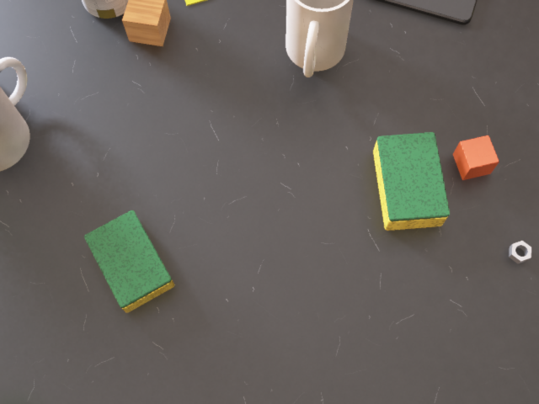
what is distance of the sponge at (129,261) to the camera
Answer in inches. Digits only.
26.8

How far does the cube at (475,157) lie from the point of view of this shot (inches)? Digits only.
28.1

distance from the sponge at (129,261) to the cube at (475,157) (inches)? Digits only.
14.5

